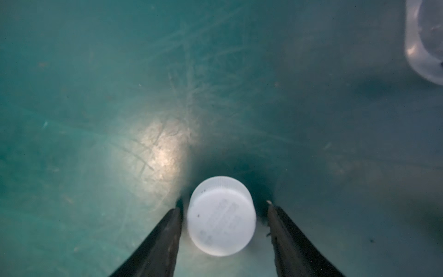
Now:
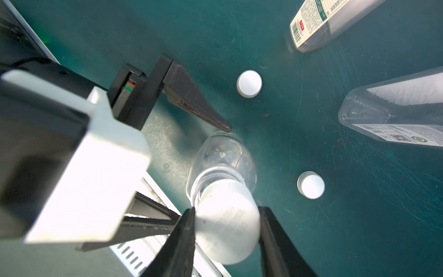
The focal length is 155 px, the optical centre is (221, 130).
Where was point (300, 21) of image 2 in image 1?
out of view
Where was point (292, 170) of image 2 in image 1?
out of view
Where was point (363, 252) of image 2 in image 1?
out of view
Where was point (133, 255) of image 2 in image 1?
out of view
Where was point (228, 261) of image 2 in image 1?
moved
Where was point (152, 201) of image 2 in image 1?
moved
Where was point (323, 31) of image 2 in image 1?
out of view
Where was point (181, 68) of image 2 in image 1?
moved
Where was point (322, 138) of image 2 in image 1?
out of view
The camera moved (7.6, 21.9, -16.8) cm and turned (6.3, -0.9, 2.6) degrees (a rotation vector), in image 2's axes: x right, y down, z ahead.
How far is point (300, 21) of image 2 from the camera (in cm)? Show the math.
In image 1: out of view, so can't triangulate
Depth by eye ≈ 22.5 cm
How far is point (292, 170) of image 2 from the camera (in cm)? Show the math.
In image 1: out of view, so can't triangulate
Depth by eye ≈ 26.6 cm
